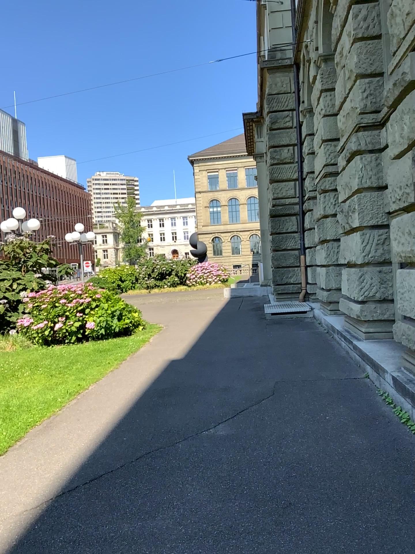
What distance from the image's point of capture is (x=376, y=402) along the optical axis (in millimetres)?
4457

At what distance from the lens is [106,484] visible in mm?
3201

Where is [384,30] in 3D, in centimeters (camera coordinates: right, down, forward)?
(183, -247, 474)

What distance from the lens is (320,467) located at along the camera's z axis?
3.23 m

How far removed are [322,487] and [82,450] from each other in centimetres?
199

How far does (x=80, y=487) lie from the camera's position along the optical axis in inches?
126

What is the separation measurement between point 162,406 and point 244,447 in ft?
4.51

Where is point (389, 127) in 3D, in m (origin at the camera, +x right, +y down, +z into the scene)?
(1.79, -1.40, 4.52)

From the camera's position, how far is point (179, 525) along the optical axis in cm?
264

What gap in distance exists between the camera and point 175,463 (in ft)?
11.4

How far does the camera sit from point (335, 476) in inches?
122

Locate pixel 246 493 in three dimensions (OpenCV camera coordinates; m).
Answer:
(0.25, 1.42, 2.95)

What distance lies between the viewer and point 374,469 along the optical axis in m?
3.14

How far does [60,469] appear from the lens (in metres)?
3.50
